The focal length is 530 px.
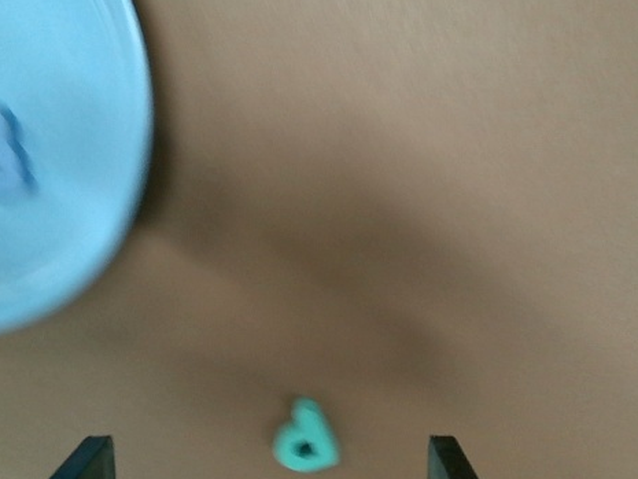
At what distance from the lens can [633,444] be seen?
24.5cm

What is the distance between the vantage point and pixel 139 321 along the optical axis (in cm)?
23.8

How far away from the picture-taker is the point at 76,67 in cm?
20.0

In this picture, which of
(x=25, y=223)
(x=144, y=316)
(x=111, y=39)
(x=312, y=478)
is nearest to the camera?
(x=111, y=39)

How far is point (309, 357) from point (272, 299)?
0.03 meters

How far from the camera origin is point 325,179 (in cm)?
21.7

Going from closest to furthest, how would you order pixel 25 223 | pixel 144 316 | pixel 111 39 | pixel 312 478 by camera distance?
pixel 111 39 < pixel 25 223 < pixel 144 316 < pixel 312 478

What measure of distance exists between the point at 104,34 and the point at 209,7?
0.130 feet

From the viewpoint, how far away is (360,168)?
0.21m

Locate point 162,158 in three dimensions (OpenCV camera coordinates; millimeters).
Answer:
(-64, -33, 217)

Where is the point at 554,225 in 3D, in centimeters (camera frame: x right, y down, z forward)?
(9.6, -0.6, 21.8)

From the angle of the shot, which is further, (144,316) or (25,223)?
(144,316)

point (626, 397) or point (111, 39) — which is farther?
point (626, 397)

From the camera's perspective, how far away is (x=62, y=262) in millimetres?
208

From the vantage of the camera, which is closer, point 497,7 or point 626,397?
point 497,7

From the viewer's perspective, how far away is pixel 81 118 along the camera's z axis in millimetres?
204

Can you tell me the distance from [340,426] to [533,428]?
0.290 feet

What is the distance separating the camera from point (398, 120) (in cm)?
20.9

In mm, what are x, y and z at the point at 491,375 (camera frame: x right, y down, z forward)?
(77, 61, 238)

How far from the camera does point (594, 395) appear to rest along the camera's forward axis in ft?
0.78

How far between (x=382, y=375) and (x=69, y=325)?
0.475 feet

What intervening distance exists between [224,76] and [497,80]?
105mm

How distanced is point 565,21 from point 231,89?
5.00 inches
